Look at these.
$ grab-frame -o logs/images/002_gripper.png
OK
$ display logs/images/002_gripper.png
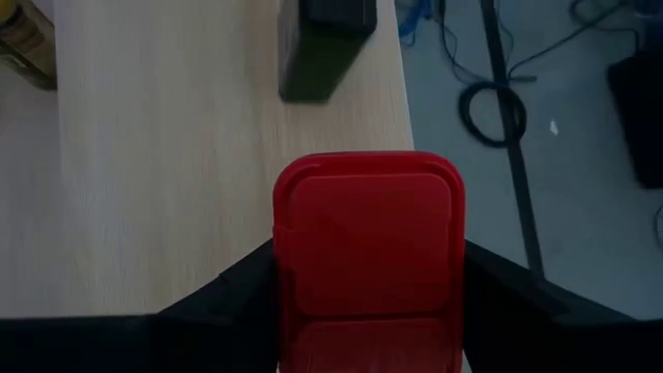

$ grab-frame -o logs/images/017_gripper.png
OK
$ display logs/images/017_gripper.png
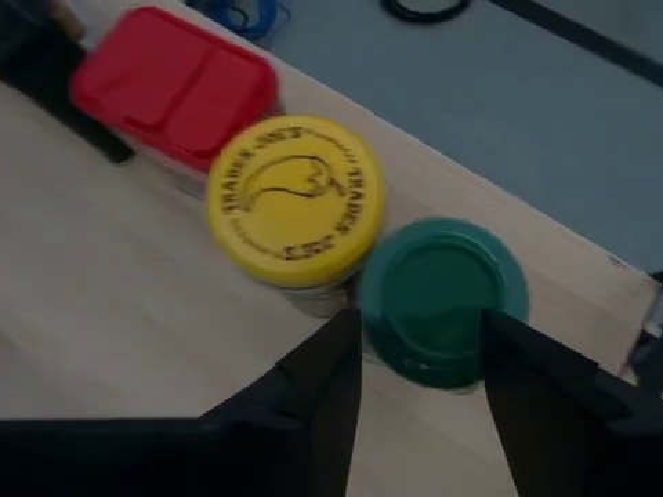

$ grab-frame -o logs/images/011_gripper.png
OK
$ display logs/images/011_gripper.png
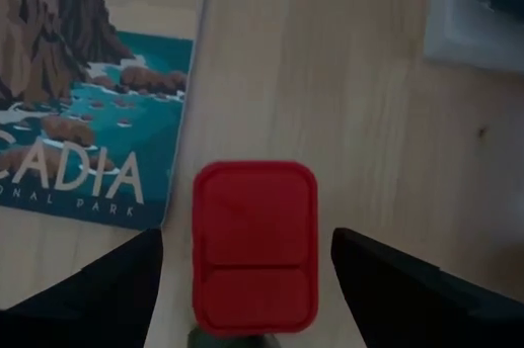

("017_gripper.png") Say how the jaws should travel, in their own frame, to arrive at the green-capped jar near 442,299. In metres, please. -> right by 0.005 m; up by 0.005 m; forward by 0.004 m
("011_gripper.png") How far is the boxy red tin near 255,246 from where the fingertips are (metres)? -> ~0.013 m
